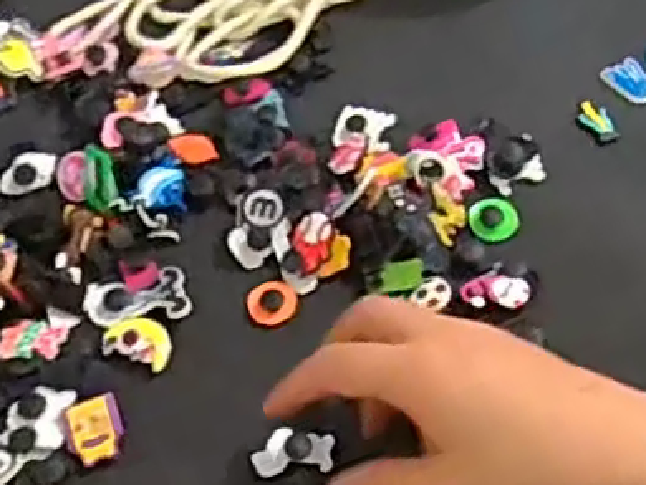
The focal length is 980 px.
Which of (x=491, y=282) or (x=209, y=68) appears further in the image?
(x=209, y=68)

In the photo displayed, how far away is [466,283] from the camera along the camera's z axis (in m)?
0.456

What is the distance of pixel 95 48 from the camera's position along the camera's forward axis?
0.558 m

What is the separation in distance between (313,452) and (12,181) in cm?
21.5

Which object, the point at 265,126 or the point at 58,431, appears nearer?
the point at 58,431

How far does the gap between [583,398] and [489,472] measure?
0.043 metres

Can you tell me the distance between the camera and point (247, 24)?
55.5cm

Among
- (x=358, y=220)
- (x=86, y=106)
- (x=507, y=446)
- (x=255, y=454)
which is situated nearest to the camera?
(x=507, y=446)

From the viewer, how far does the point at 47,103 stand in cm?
54.8

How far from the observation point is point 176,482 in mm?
421

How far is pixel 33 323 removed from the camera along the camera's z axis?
46.5 centimetres

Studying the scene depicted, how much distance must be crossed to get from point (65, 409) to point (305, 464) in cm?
10.7

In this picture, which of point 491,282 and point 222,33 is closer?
point 491,282

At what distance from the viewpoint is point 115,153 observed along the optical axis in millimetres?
496

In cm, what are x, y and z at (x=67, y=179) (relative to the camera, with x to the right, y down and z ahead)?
(-12.6, -3.2, 50.5)

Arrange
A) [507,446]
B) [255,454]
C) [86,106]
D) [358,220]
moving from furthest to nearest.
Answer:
[86,106]
[358,220]
[255,454]
[507,446]

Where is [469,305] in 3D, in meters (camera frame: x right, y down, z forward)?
(0.068, 0.029, 0.448)

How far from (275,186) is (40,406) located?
5.73 inches

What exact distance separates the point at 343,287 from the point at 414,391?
0.381ft

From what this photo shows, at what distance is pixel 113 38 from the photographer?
56.2 centimetres

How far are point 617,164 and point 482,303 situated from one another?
16.5 centimetres

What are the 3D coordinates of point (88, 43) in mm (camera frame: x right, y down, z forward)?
(-129, -111, 559)

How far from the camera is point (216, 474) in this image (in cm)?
42.1
